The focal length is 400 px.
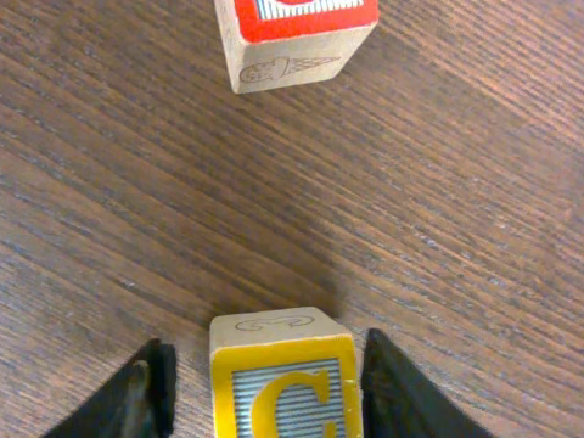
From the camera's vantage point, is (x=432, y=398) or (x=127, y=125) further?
(x=127, y=125)

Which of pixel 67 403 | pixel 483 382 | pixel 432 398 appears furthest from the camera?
pixel 483 382

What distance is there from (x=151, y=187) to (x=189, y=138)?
18 mm

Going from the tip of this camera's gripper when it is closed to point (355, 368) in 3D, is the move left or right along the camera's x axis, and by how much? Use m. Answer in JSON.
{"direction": "right", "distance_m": 0.023}

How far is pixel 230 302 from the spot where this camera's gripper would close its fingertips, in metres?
0.02

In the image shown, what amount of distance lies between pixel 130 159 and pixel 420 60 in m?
0.09

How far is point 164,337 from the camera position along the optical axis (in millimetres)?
108

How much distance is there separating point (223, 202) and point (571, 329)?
0.12 m

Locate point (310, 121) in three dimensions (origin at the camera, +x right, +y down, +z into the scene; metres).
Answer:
(0.005, -0.029, 0.120)

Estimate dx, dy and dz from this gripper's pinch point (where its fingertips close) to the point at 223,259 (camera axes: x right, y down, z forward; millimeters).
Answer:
(-10, -22, 17)

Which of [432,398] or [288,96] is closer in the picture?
[432,398]

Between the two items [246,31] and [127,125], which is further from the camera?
[127,125]

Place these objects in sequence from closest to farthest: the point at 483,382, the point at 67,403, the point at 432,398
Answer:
1. the point at 432,398
2. the point at 67,403
3. the point at 483,382

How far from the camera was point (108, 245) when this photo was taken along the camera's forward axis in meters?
0.11

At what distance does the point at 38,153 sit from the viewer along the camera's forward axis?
0.10 metres

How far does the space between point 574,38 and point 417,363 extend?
4.66 inches

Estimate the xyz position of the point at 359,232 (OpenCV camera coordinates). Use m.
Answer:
(0.020, 0.004, 0.121)

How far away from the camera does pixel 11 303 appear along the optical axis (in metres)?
0.10

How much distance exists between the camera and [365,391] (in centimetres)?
7.3

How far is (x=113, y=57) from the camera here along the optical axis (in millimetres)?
108

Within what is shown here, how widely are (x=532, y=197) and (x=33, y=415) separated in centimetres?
16.1

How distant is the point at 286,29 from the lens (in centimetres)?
8.4

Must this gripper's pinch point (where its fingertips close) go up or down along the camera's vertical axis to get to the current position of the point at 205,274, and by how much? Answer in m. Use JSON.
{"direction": "up", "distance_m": 0.018}

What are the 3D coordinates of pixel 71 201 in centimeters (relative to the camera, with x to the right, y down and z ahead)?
(-6.1, -0.5, 10.4)

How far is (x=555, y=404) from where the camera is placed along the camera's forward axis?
131mm

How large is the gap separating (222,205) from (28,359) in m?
0.07

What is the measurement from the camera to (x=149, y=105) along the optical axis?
11.0cm
